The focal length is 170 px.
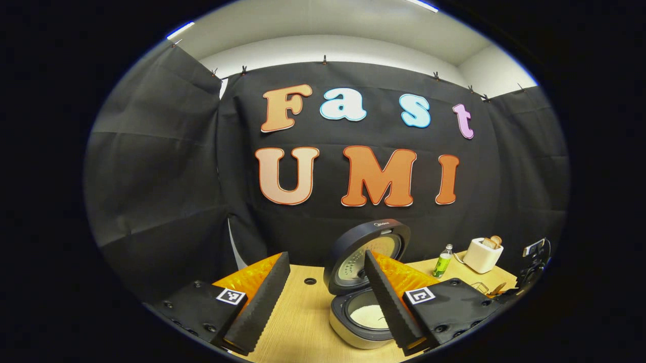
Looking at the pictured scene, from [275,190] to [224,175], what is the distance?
36.2 cm

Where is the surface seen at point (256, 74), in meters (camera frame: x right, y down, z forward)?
(-0.440, -0.802, 0.779)

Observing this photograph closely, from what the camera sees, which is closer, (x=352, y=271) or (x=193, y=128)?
(x=352, y=271)

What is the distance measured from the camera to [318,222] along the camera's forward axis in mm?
778

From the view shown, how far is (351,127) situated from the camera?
73.6 cm

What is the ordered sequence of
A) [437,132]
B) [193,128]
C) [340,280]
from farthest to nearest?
[437,132] > [193,128] > [340,280]

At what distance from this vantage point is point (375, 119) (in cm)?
72.6

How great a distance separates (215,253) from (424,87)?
1.630 metres

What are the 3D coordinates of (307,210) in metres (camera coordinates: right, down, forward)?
(-0.075, 0.158, 0.778)

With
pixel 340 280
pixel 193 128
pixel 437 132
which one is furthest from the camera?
pixel 437 132

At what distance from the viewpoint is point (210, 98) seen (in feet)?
2.302

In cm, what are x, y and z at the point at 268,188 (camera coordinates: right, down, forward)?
(-27.9, 3.8, 80.0)

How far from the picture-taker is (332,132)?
0.740 m

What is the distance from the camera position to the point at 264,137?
30.71 inches

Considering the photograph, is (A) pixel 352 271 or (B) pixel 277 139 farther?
(B) pixel 277 139

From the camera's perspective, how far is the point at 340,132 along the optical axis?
737mm

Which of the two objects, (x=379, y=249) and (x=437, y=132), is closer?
(x=379, y=249)

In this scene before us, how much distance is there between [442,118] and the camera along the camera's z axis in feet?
2.234

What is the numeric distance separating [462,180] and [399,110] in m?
0.577

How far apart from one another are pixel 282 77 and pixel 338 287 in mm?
1141

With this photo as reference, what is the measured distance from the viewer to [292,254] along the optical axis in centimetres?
84.6

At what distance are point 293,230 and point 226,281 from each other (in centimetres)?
76.4

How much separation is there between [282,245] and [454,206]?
102.8 cm
